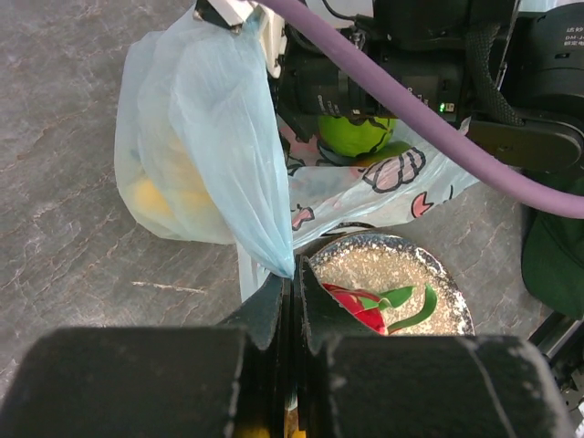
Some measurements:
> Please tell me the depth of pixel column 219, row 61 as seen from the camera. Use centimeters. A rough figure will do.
18 cm
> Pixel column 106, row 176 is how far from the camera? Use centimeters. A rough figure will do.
32 cm
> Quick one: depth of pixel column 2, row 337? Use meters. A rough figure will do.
0.28 m
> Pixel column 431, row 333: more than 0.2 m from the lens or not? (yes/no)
yes
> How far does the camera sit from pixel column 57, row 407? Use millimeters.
30 mm
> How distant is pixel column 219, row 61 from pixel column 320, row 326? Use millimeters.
146 mm
